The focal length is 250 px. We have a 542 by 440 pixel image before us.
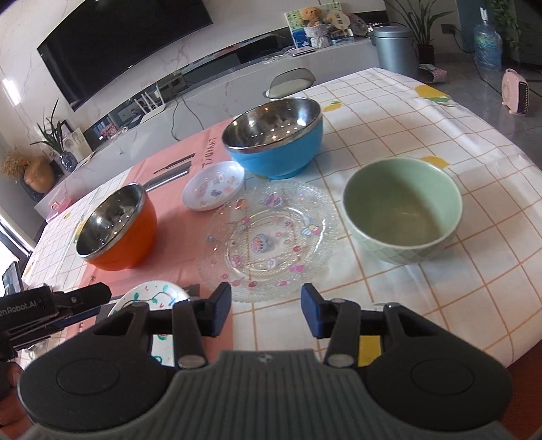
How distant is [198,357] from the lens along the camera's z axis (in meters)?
0.058

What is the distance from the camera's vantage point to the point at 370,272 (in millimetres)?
186

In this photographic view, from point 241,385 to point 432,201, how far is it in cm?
20.0

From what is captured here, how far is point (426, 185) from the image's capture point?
17.9cm

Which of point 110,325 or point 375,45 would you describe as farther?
point 375,45

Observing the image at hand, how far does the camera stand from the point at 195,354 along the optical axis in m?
0.059

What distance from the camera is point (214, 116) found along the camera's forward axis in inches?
54.10

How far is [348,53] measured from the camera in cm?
113.9

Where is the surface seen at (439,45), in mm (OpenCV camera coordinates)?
(1320, -1393, 1208)

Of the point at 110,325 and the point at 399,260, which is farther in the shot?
the point at 399,260

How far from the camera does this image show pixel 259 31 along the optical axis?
1.217 m

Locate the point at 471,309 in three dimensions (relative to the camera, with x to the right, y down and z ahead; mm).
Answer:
(148, 60, 132)

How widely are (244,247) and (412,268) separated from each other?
157 millimetres

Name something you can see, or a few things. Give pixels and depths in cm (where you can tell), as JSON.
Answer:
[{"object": "green bowl", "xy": [403, 210], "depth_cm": 19.8}, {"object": "clear glass plate", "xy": [268, 237]}, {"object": "grey bin", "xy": [395, 47], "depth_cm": 94.5}, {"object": "lemon-print grid tablecloth", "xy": [423, 112], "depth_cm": 30.0}, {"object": "big dark TV", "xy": [119, 44], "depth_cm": 105.0}]

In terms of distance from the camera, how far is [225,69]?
1.402 meters

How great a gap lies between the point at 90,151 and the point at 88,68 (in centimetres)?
66.1

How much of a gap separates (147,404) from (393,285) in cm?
18.0
